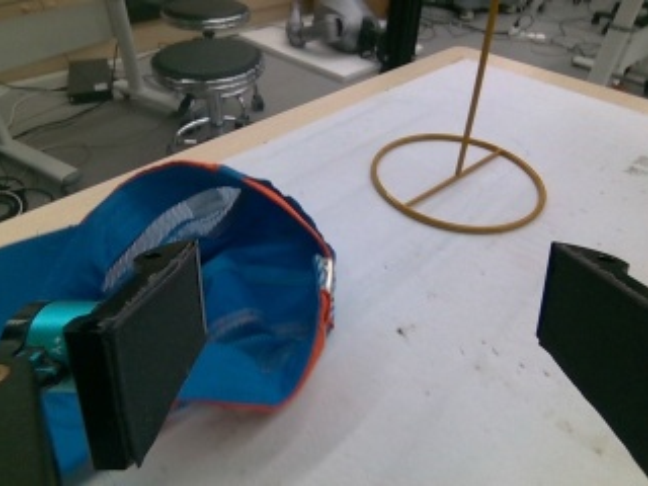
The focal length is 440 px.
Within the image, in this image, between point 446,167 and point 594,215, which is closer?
point 594,215

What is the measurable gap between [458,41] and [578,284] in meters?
3.101

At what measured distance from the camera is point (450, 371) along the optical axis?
25.9cm

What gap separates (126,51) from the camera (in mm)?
1783

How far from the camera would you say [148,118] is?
1860 mm

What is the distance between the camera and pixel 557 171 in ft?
1.413

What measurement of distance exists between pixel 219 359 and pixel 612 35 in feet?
6.989

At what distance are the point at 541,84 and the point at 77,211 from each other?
0.591 metres

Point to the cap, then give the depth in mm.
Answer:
(244, 274), 293 mm

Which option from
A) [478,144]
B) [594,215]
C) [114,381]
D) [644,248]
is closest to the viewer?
[114,381]

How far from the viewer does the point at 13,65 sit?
147.9 cm

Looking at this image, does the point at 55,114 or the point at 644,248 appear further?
the point at 55,114

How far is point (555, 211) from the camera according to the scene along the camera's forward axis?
381 mm

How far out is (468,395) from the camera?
0.248 m

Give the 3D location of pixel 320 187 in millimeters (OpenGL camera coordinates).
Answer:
(-3, 50, -398)

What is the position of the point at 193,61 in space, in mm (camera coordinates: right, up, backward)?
(-363, 504, -1221)

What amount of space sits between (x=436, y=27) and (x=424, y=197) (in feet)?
10.018

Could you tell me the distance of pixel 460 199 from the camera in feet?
1.281
